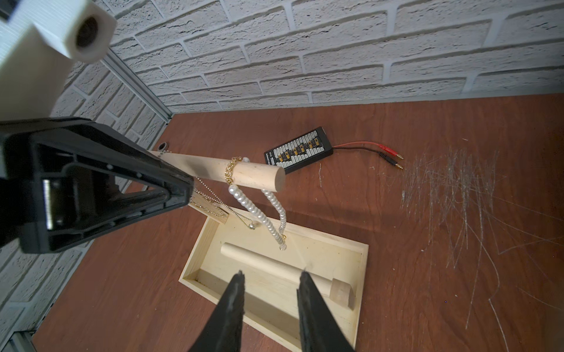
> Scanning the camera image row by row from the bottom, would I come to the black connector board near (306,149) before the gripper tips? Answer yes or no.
no
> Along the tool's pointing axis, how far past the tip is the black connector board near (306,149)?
34 cm
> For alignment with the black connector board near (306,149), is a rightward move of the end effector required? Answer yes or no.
yes
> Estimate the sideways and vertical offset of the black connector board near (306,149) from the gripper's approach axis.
7 cm right, 6 cm down
